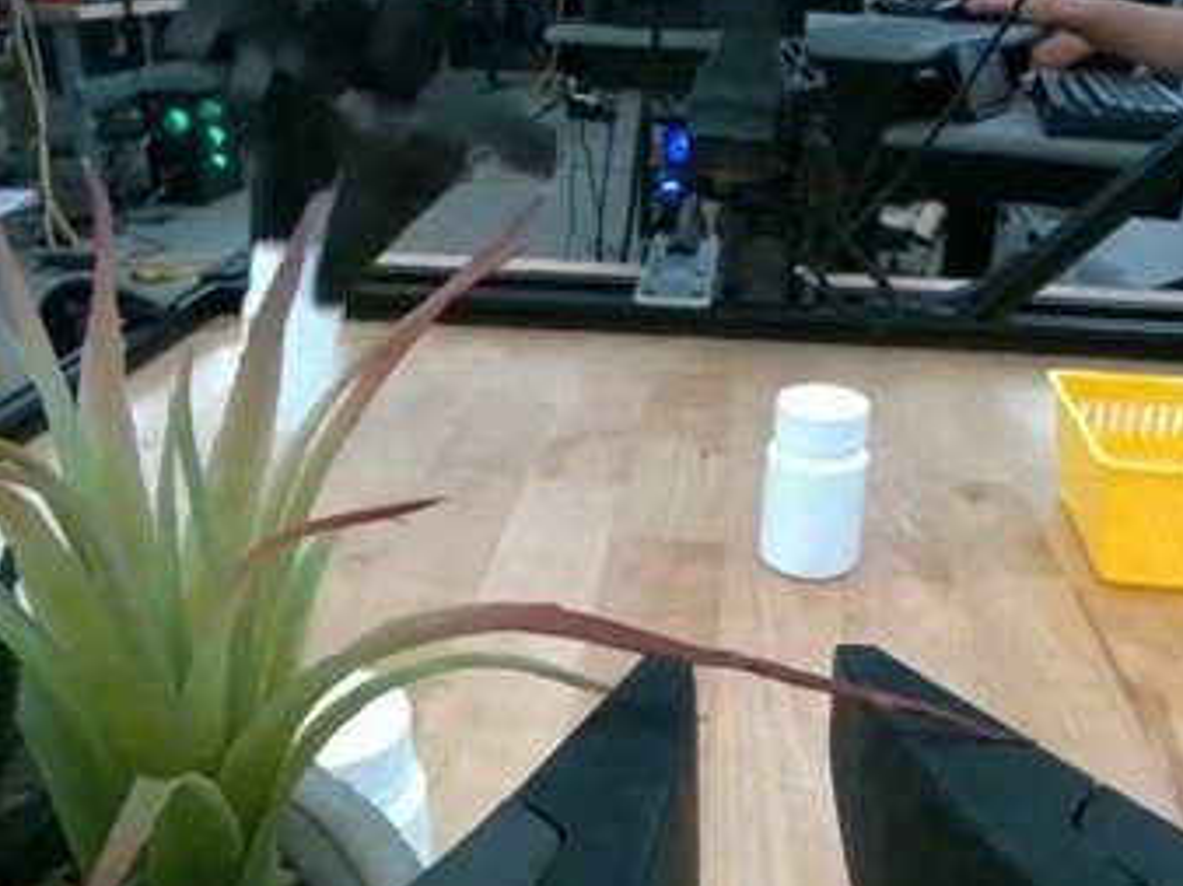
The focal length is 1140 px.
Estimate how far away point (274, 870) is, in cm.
13.3
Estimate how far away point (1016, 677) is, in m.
0.39
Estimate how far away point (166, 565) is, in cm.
11.9
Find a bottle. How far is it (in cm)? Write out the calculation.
Location: (817, 457)
Edges: (806, 579), (824, 388)
Span in pixels = sqrt((824 - 806)^2 + (579 - 388)^2) = 192 px
True span ≈ 7.7 cm
Distance = focal length * true span / span in pixels = 1140 * 7.7 / 192 = 45.7 cm
